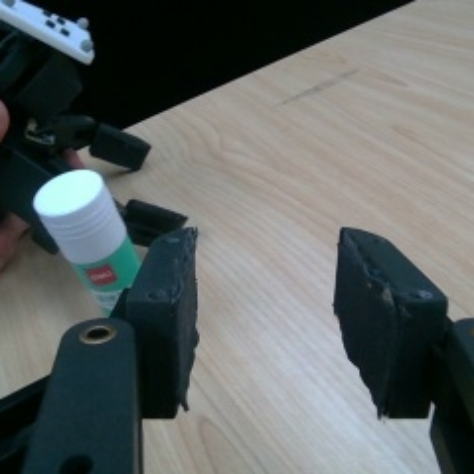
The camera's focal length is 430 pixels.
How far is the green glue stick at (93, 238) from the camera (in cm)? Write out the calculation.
True size: about 2.4 cm
Edge pixels: (66, 256), (121, 221)
Apparent size = sqrt((121 - 66)^2 + (256 - 221)^2) = 65 px
Depth = focal length * true size / apparent size = 430 * 2.4 / 65 = 15.9 cm
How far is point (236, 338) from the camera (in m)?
0.210
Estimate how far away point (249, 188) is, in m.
0.289
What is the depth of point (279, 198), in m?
0.278
